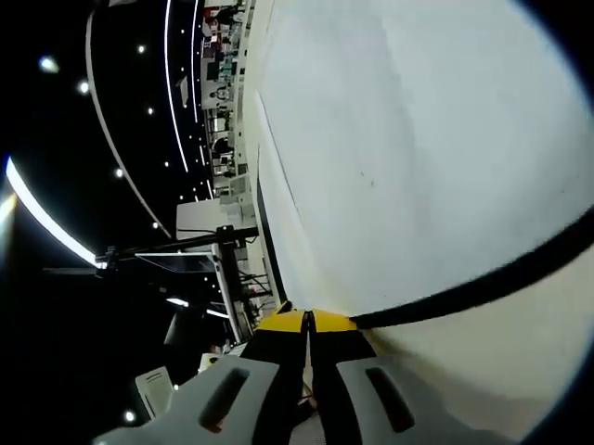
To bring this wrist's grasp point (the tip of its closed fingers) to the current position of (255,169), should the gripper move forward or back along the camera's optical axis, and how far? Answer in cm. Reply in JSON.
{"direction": "forward", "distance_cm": 29.2}

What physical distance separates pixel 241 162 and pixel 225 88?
3628 mm

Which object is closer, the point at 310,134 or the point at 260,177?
the point at 310,134

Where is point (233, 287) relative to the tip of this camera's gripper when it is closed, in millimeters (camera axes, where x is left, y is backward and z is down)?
(200, -370, 106)

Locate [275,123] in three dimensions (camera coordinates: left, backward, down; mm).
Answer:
(25, -150, -88)

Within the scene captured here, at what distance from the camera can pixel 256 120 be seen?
345 millimetres

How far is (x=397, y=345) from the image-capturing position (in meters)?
0.06

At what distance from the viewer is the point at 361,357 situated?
0.215ft

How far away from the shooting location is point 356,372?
0.05m

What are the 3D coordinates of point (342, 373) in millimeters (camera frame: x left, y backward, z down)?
(-13, -54, 52)

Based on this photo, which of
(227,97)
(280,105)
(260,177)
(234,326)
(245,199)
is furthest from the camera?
(227,97)

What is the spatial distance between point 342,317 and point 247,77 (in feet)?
2.56

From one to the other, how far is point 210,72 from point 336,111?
19.289 ft

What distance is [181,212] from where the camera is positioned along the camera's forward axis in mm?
4109

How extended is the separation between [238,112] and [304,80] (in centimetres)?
263.2

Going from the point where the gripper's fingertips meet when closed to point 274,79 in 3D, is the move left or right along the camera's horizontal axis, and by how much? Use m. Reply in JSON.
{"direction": "left", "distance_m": 0.031}

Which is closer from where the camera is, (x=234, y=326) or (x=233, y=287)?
(x=234, y=326)

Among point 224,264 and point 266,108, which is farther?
point 224,264

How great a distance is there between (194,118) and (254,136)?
6.05 m

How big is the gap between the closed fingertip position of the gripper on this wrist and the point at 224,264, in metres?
0.41

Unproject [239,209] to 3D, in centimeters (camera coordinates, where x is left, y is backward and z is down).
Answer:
(129.4, -375.7, -35.5)

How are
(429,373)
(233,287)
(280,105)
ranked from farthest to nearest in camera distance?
(233,287) → (280,105) → (429,373)

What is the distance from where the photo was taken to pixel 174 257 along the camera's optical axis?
17.57 inches

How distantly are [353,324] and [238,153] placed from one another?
9.476 ft

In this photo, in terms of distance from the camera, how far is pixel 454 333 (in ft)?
0.12

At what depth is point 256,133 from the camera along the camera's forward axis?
0.34m

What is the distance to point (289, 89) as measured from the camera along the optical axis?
0.10 metres
